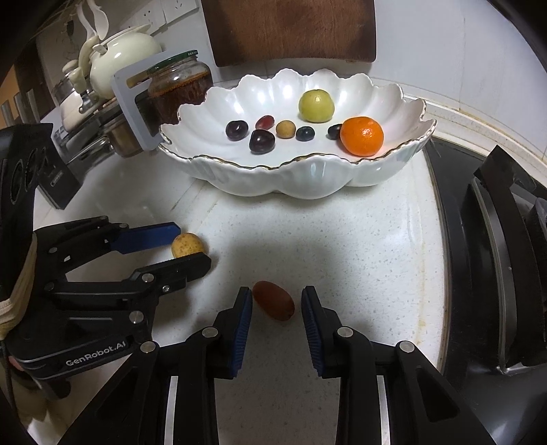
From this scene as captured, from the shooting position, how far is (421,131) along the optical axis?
13.0cm

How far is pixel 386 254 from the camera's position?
0.137 meters

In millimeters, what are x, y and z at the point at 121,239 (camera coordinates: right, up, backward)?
(-111, -3, -121)

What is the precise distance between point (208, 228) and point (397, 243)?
155mm

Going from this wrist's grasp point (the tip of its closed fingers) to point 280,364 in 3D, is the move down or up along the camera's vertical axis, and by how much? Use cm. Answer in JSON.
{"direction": "down", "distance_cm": 3.8}

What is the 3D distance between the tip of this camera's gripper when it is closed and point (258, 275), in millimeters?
22

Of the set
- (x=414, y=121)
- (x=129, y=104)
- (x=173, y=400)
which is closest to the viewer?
(x=173, y=400)

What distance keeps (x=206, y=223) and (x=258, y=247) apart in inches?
2.28

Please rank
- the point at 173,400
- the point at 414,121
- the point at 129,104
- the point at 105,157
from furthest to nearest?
the point at 105,157 > the point at 129,104 > the point at 414,121 > the point at 173,400

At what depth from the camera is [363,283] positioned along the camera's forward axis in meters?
0.128

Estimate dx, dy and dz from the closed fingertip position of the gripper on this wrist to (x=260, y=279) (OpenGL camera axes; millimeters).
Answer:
(-12, 6, -12)

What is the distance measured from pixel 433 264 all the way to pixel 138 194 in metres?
0.332

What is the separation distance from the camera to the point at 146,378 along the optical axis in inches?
1.88

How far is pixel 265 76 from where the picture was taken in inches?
11.78

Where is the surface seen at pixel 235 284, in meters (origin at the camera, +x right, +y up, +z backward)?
(-0.028, -0.034, -0.142)

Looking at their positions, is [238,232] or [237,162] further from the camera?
[237,162]

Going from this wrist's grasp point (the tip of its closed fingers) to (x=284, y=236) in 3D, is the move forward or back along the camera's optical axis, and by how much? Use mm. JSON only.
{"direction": "forward", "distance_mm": 31}

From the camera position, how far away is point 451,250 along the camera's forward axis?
123 millimetres

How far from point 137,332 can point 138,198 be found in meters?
0.222

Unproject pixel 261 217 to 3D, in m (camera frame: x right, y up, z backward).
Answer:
(-0.013, 0.015, -0.175)

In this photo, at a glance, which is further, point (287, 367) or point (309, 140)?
point (309, 140)

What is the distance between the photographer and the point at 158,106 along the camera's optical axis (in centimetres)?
23.4

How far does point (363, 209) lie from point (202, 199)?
0.152 m

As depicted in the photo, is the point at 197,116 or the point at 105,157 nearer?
the point at 197,116

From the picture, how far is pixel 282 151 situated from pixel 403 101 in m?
0.161

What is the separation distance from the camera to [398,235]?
0.473 feet

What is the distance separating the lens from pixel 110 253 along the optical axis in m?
0.181
